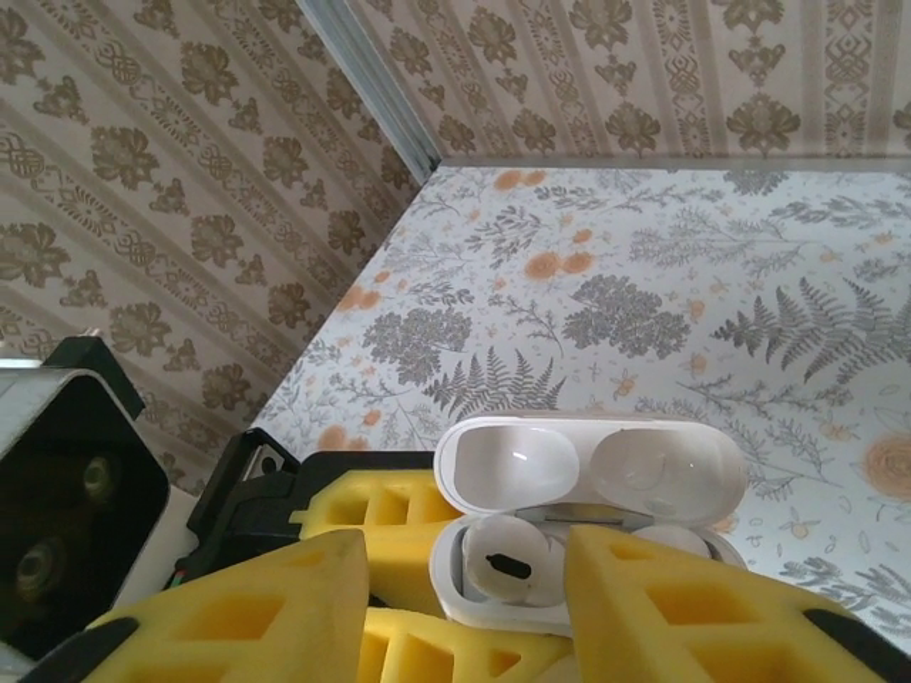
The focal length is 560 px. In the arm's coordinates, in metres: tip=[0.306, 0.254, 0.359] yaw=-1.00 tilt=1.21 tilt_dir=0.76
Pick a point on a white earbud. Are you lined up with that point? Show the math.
White earbud: pixel (514, 562)
Spot straight below the gripper: (503, 578)
Gap right in the image ≈ 0.002 m
Gap up in the image ≈ 0.003 m
Image right, in the arm's axes = (cos(yaw), sin(yaw)) = (cos(-1.00), sin(-1.00)) = (0.540, -0.841)
Image up, in the arm's axes = (-sin(yaw), cos(yaw)) = (0.841, 0.540)
Move = gap right · image right + gap up · image up = 0.002 · (0.540, -0.841) + 0.003 · (0.841, 0.540) = (0.004, 0.000) m
New position = tip + move = (0.306, 0.254) + (0.004, 0.000) = (0.310, 0.254) m
Distance to move = √(0.004² + 0.000²) = 0.004 m
Lined up (within 0.02 m)? 0.004 < 0.02, so yes
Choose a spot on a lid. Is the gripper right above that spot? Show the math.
Lid: pixel (669, 470)
Spot straight below the gripper: (503, 578)
Gap right in the image ≈ 0.033 m
Gap up in the image ≈ 0.017 m
Image right, in the arm's axes = (cos(yaw), sin(yaw)) = (cos(-1.00), sin(-1.00)) = (0.540, -0.841)
Image up, in the arm's axes = (-sin(yaw), cos(yaw)) = (0.841, 0.540)
Move = gap right · image right + gap up · image up = 0.033 · (0.540, -0.841) + 0.017 · (0.841, 0.540) = (0.032, -0.019) m
New position = tip + move = (0.306, 0.254) + (0.032, -0.019) = (0.338, 0.235) m
Distance to move = √(0.032² + (-0.019)²) = 0.037 m
Lined up (within 0.02 m)? 0.037 ≥ 0.02, so no
